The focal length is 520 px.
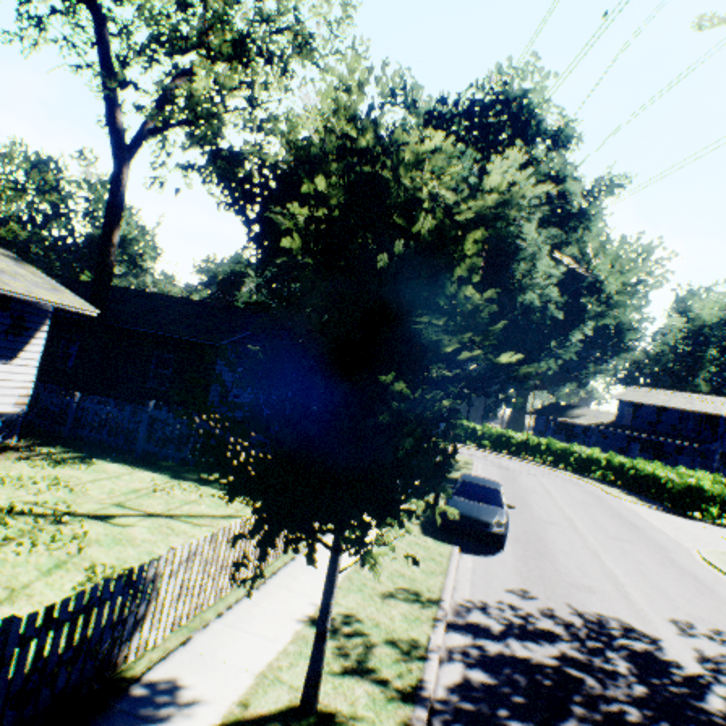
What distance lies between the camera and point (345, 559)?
1162 cm

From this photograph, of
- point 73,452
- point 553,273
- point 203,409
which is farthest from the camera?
point 553,273

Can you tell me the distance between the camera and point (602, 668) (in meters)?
9.04

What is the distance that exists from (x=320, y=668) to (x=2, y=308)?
14.2 metres

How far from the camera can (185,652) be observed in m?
6.94

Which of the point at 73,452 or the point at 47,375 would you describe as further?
the point at 47,375

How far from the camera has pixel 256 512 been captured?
5.95m

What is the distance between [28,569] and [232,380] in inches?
632

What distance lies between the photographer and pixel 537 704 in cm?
755

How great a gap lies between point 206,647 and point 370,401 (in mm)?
4162

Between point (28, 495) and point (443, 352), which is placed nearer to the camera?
point (443, 352)

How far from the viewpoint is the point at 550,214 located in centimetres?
3646

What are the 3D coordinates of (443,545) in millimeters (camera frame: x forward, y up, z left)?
(14273, -4882, -2191)

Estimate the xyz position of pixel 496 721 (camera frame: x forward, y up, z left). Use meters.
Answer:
(6.95, -4.63, -1.74)

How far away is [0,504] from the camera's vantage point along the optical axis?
36.4ft

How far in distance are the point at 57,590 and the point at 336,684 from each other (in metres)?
4.47

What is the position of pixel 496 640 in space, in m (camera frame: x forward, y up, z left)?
(9.33, -4.84, -2.36)

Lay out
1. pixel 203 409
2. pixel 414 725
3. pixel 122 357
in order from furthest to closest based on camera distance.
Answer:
pixel 122 357
pixel 414 725
pixel 203 409

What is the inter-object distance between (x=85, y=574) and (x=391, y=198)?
778 cm

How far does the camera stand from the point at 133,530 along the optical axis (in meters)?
11.1

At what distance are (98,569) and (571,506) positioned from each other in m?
23.0

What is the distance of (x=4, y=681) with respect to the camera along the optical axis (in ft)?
15.5

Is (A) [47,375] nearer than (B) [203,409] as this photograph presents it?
No
